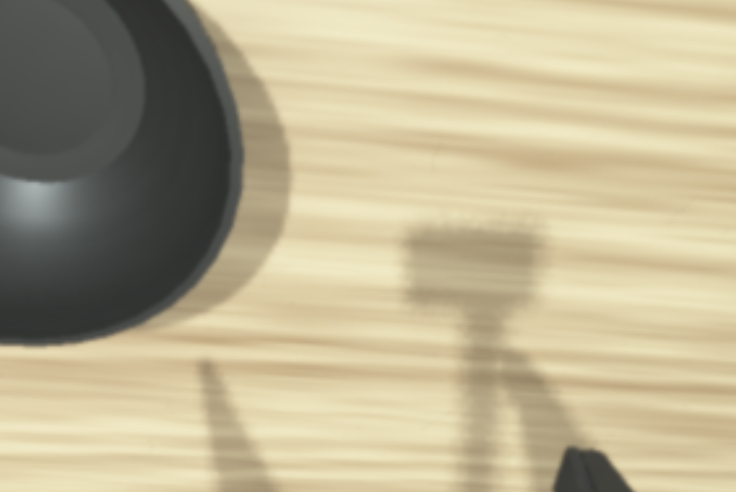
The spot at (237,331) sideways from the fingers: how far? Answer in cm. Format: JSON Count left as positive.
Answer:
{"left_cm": 0.8}
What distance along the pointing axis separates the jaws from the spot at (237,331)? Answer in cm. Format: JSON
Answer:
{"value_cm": 12.5}
